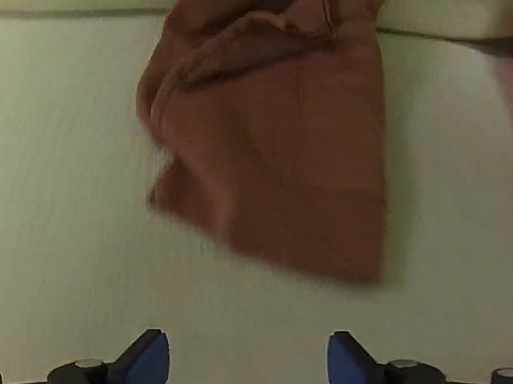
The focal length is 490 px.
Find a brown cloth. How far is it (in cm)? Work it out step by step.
Location: (263, 92)
Endpoints: (138, 107), (383, 128)
Size in pixels = sqrt((383 - 138)^2 + (128 - 107)^2) = 246 px
Real size: about 14.5 cm
Depth = focal length * real size / size in pixels = 490 * 14.5 / 246 = 28.9 cm
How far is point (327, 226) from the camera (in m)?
0.249
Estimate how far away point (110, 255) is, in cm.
24.8
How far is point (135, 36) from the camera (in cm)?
32.1
